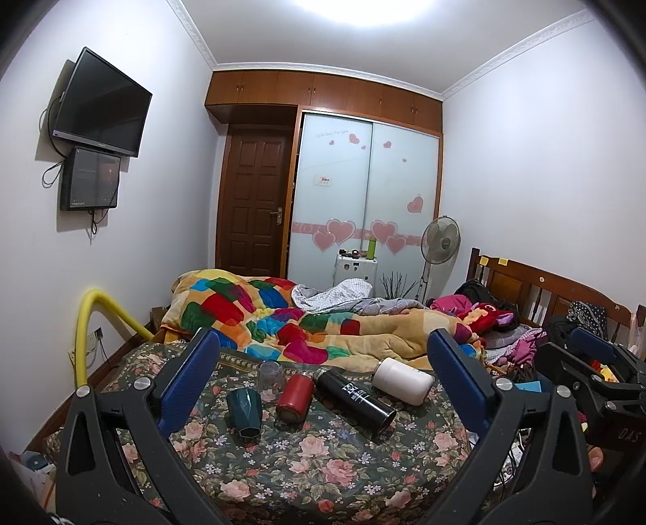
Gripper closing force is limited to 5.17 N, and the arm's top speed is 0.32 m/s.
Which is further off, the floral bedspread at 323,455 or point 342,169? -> Point 342,169
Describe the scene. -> A bedroom is seen from behind dark gripper arms with blue pads. Several cups and bottles lie or stand on a flowered bed cover, with a rumpled patchwork blanket and piles of clothes behind them. A wall-mounted TV, a wooden door and a wardrobe with heart designs are in the background.
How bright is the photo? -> Bright and evenly lit.
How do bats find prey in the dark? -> Many bats use echolocation, making calls and listening for the echoes.
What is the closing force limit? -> The gripper's closing force is limited to 5.17 N.
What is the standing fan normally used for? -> It is used to move air around and keep people cool.
